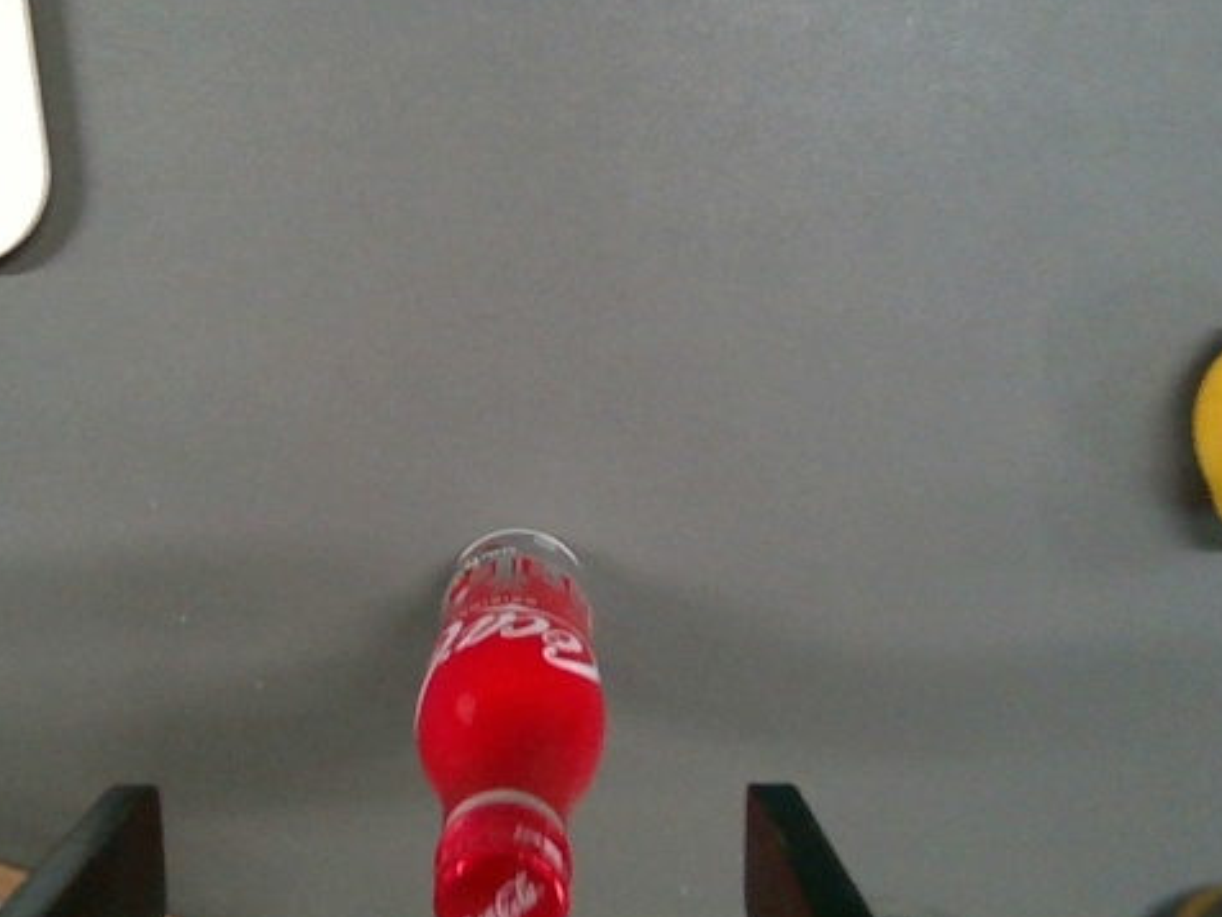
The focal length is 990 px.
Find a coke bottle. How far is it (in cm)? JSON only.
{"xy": [509, 748], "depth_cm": 23.5}
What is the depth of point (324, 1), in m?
0.333
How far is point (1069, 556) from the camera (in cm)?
37.4
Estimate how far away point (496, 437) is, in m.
0.363
